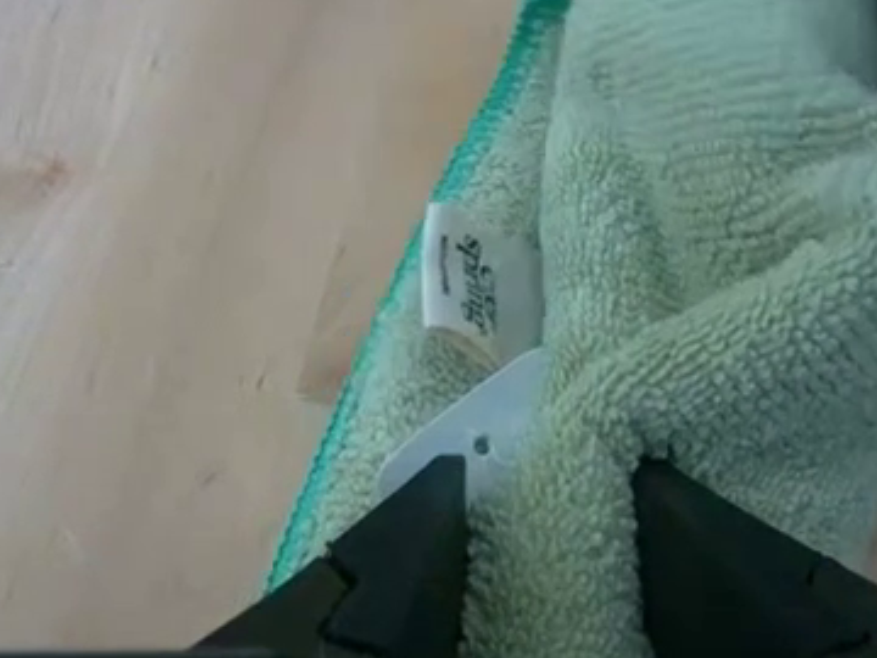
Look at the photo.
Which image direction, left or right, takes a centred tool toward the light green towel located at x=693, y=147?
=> right
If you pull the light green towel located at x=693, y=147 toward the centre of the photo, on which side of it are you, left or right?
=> left
